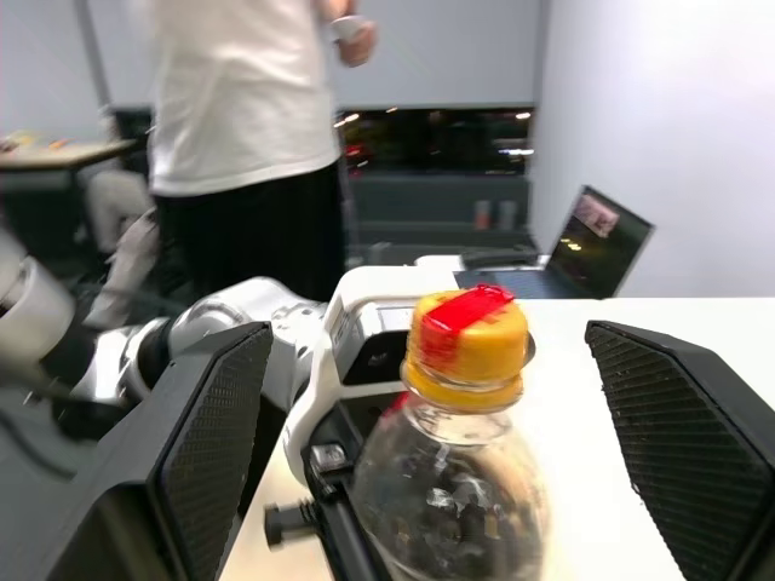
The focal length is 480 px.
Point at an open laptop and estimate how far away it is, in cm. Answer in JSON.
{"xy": [592, 242], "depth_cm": 99.3}
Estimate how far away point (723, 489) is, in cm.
6.5
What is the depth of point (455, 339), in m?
0.099
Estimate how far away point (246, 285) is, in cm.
32.1
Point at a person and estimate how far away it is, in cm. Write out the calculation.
Location: (244, 134)
Edges: (150, 150), (339, 150)
Span in pixels = 339 - 150 = 189 px
Real span ≈ 35.7 cm
Distance from the camera = focal length × real span / span in pixels = 480 × 35.7 / 189 = 90.7 cm
